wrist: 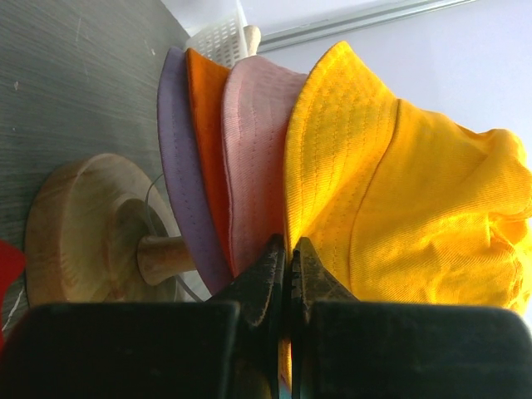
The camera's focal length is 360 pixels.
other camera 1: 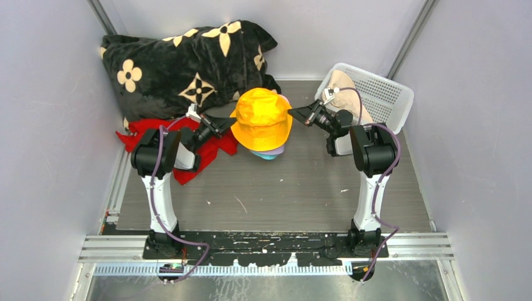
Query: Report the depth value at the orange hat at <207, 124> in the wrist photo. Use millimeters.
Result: around 151 mm
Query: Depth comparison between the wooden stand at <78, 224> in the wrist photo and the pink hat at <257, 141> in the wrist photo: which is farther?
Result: the wooden stand
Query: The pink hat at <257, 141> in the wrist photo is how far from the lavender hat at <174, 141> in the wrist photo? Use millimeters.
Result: around 34 mm
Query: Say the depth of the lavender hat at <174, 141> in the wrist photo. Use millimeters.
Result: around 150 mm
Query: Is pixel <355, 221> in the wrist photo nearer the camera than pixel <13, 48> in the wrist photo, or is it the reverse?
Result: pixel <355, 221> in the wrist photo
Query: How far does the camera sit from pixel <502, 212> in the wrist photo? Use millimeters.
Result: around 167 mm
